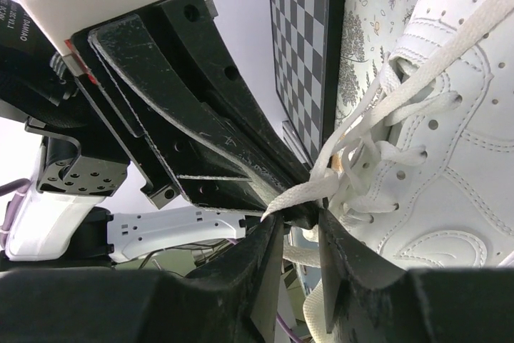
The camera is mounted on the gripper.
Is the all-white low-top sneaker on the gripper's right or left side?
right
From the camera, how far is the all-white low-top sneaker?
12.5 centimetres
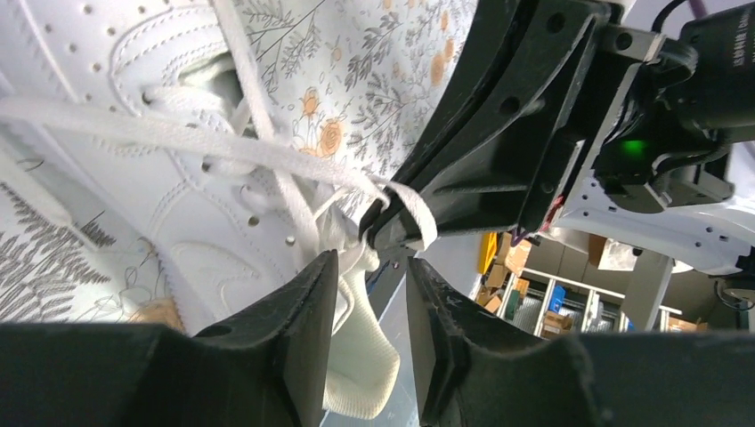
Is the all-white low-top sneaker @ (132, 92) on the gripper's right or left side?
left
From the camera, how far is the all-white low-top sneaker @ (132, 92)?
11.5 centimetres
